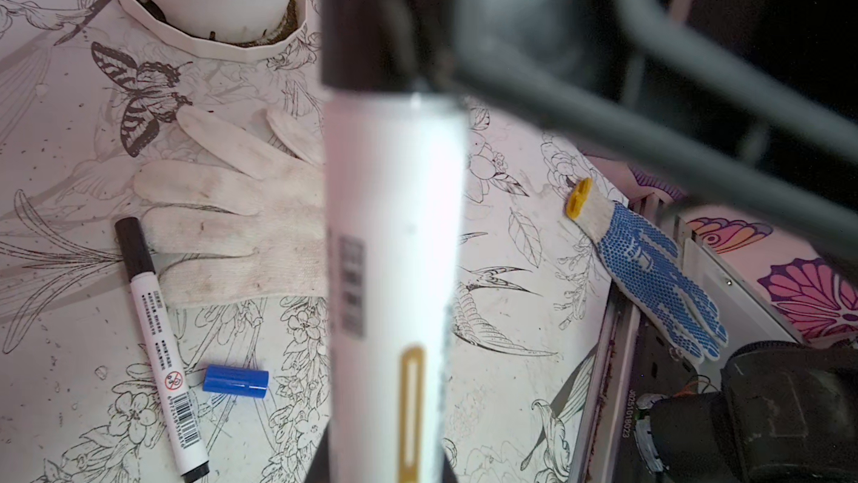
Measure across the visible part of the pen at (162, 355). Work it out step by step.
Actual span ~ 13.7 cm
Edge pixels: (125, 218), (197, 479)
Span in pixels = sqrt((197 - 125)**2 + (479 - 218)**2) = 271 px
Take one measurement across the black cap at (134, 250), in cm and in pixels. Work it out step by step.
Actual span ~ 3.2 cm
Edge pixels: (124, 218), (141, 272)
Span in pixels = sqrt((141 - 124)**2 + (272 - 218)**2) = 57 px
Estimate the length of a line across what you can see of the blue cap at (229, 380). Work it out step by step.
Actual span ~ 3.4 cm
Edge pixels: (204, 377), (267, 385)
Span in pixels = sqrt((267 - 204)**2 + (385 - 377)**2) = 64 px
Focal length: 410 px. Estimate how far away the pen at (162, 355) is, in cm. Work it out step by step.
Depth = focal length * actual span / span in pixels = 410 * 13.7 / 271 = 20.7 cm
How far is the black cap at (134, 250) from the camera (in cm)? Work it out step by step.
Depth = focal length * actual span / span in pixels = 410 * 3.2 / 57 = 23.0 cm
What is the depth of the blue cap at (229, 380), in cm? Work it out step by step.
Depth = focal length * actual span / span in pixels = 410 * 3.4 / 64 = 21.8 cm
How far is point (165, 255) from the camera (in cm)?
24.7
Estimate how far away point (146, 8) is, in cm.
30.9
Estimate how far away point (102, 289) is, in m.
0.227
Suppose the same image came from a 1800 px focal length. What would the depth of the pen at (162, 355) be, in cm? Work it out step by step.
Depth = focal length * actual span / span in pixels = 1800 * 13.7 / 271 = 91.0 cm
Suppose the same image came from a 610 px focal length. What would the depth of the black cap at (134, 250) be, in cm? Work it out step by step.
Depth = focal length * actual span / span in pixels = 610 * 3.2 / 57 = 34.2 cm
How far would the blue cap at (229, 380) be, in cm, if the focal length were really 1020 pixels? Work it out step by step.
Depth = focal length * actual span / span in pixels = 1020 * 3.4 / 64 = 54.2 cm
